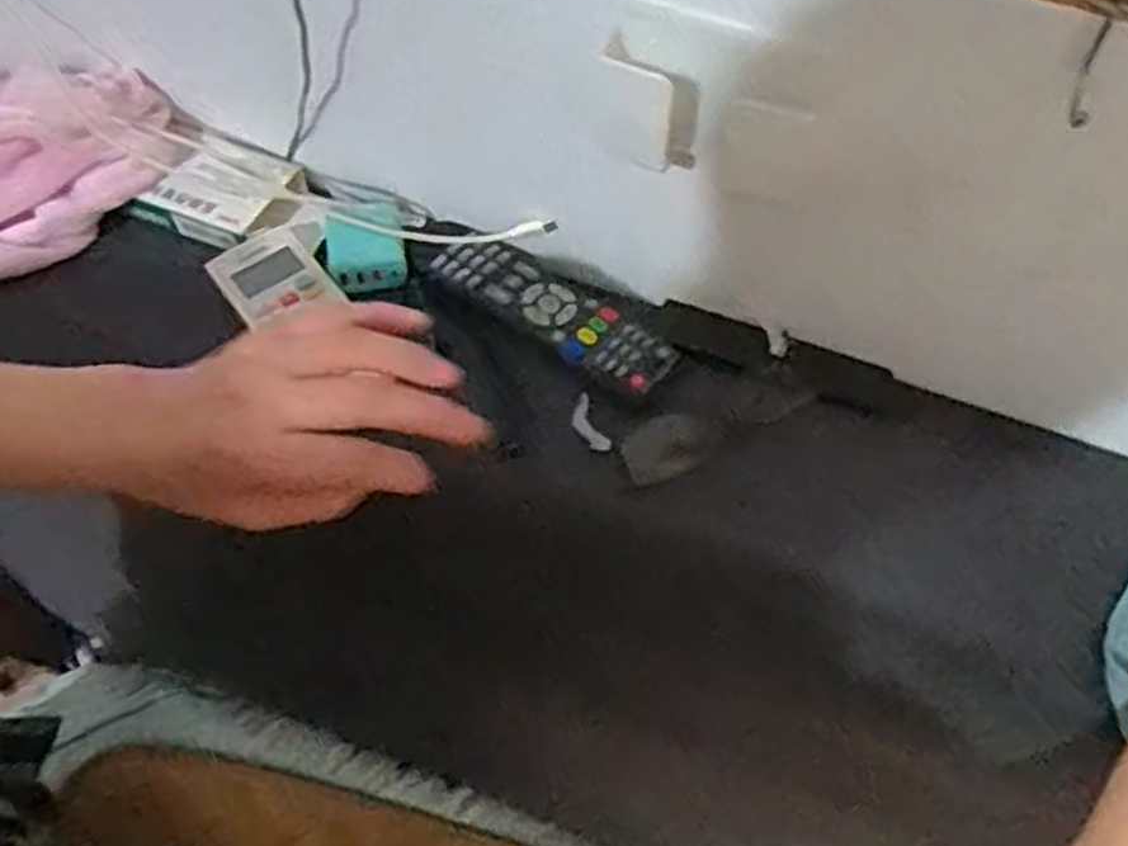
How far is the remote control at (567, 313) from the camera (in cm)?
58.5
